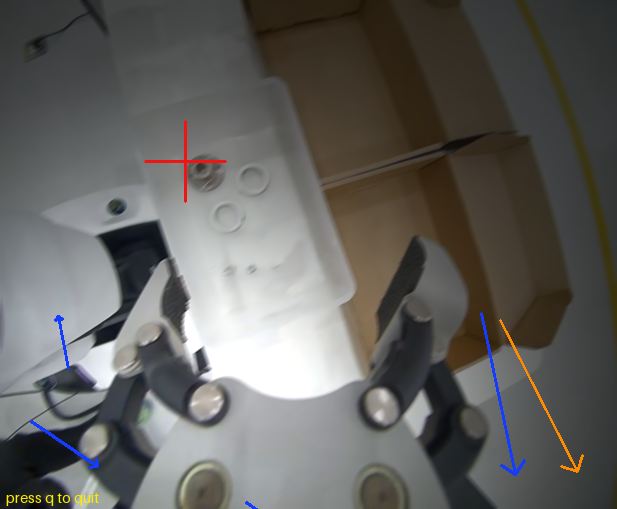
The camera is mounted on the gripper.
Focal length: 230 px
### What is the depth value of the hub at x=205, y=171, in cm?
I'd estimate 35.4 centimetres.

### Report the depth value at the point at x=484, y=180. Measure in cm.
About 39.7 centimetres.

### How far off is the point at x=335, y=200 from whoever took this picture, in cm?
I'd estimate 38.6 centimetres.

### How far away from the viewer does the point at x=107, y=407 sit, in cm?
6.9 centimetres or so.

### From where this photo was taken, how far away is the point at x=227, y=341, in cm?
27.1 centimetres from the camera.

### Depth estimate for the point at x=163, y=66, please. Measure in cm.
Estimated at 37.1 centimetres.

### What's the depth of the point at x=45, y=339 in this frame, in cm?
Looks like 25.2 centimetres.

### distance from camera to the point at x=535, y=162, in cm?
The point at x=535, y=162 sits about 41.5 centimetres away.

